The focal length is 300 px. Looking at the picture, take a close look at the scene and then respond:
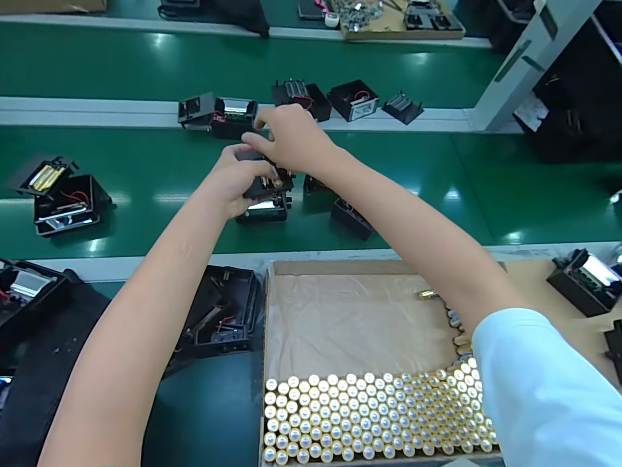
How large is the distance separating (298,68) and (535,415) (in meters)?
0.993

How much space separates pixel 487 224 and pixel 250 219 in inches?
27.14

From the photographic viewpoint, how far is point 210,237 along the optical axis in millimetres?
379

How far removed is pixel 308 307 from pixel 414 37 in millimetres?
906

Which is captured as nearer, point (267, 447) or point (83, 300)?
point (267, 447)

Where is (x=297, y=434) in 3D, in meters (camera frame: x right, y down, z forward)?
(-0.016, 0.237, 0.356)

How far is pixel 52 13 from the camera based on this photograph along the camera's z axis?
854mm

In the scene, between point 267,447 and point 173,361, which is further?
point 173,361

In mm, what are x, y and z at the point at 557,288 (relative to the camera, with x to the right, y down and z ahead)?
(421, 94, 517)

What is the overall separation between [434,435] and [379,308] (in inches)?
6.83

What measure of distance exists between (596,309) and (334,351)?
0.427m

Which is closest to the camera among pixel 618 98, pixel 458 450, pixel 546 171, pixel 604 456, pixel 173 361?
pixel 604 456

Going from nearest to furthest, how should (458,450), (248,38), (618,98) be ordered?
1. (458,450)
2. (618,98)
3. (248,38)

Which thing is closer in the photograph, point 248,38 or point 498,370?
point 498,370

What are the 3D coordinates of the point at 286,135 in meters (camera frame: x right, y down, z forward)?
(-0.034, -0.135, 0.416)

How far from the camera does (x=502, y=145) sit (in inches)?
30.65

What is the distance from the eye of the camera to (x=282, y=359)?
435mm

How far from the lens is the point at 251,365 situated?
434mm

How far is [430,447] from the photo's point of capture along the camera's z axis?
0.359 m

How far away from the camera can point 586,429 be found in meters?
0.200

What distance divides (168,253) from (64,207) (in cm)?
32.5

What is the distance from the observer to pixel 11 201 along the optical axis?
570mm

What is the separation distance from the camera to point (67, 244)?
0.539 metres
